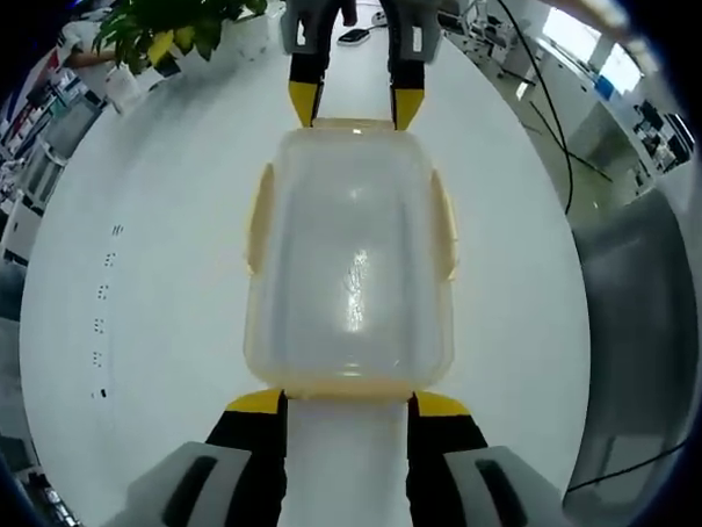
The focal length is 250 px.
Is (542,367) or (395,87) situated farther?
(542,367)

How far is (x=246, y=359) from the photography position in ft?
0.559

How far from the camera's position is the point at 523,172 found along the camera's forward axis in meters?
0.249

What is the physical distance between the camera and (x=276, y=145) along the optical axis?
0.806 feet

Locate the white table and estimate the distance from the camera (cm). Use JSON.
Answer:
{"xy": [157, 293], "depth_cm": 18.5}

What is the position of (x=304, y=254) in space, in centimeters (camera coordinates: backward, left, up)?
(-17.9, 3.4, 0.7)

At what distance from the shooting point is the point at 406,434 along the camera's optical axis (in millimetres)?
153

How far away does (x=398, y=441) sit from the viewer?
151 millimetres

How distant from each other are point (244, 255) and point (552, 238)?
332 mm

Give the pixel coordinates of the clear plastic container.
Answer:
[352,259]

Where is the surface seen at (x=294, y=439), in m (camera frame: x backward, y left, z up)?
(-0.149, 0.044, -0.134)

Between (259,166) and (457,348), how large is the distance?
0.847 ft

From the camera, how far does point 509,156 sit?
0.257 meters

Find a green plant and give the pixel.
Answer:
[172,27]

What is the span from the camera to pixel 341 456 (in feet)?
0.476

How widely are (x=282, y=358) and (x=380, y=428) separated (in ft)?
0.302

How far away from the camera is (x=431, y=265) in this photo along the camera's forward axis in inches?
7.09

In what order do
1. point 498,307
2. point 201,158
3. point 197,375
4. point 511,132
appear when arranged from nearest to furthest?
point 197,375 → point 498,307 → point 201,158 → point 511,132

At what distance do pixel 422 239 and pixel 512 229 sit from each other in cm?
11.9

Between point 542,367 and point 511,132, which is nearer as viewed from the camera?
point 542,367
